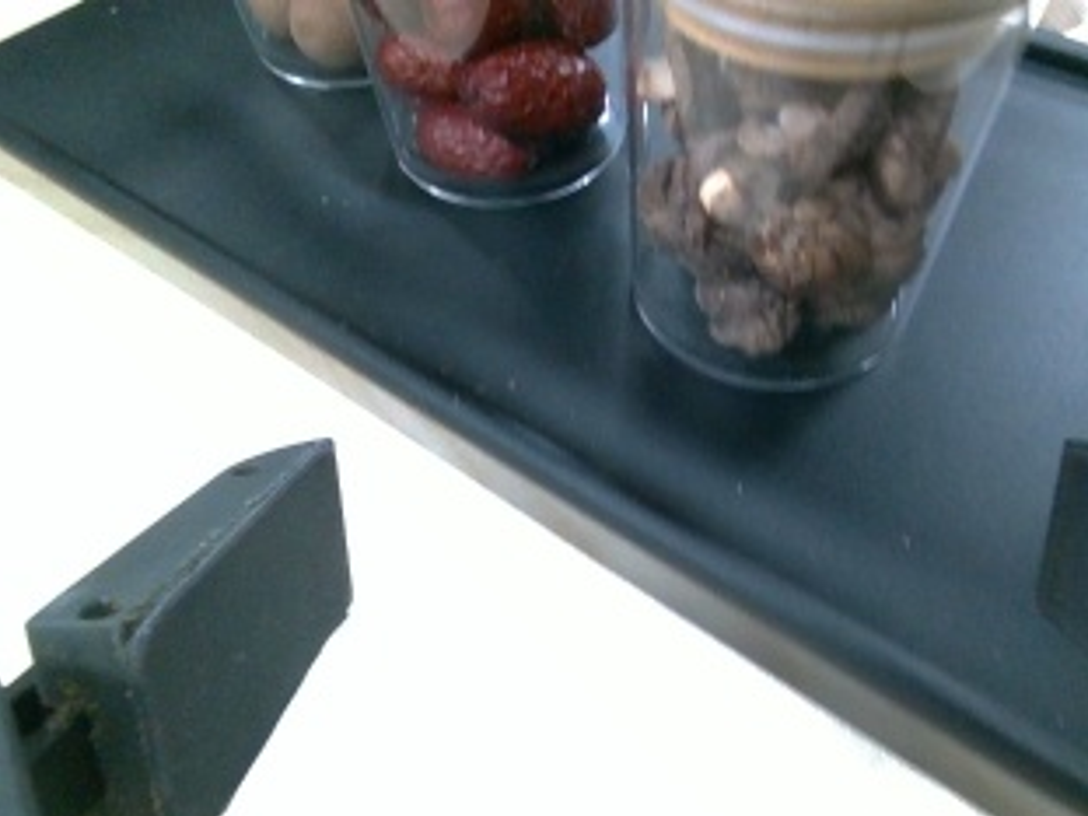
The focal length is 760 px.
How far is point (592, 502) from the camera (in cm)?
14.8
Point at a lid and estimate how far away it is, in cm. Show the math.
Pixel: (823, 40)
Endpoints: (694, 40), (991, 40)
Size in the image = 991 - 694 = 297 px
Real size ≈ 4.4 cm
Distance from the camera = focal length × real size / size in the image = 760 × 4.4 / 297 = 11.3 cm
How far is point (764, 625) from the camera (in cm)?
13.9
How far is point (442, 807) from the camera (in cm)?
12.6
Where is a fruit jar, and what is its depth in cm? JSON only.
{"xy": [813, 103], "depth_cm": 11.6}
